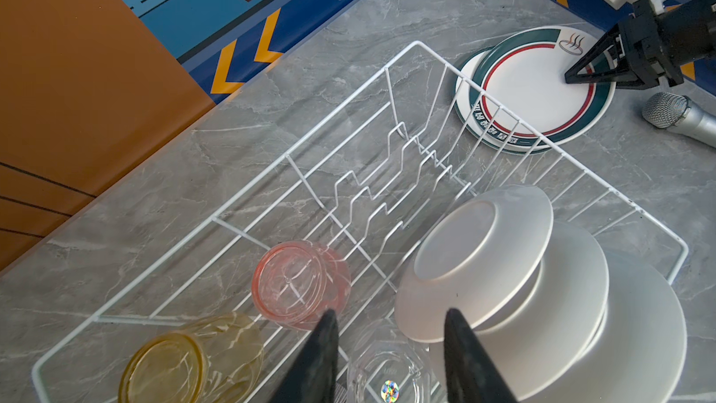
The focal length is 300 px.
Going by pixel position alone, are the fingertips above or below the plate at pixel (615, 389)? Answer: above
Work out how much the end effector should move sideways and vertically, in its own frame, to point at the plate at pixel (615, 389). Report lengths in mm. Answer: 145 mm to the right and 122 mm down
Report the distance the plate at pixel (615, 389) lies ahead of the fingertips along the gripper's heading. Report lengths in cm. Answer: 4.5 cm
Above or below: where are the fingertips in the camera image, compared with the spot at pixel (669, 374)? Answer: above
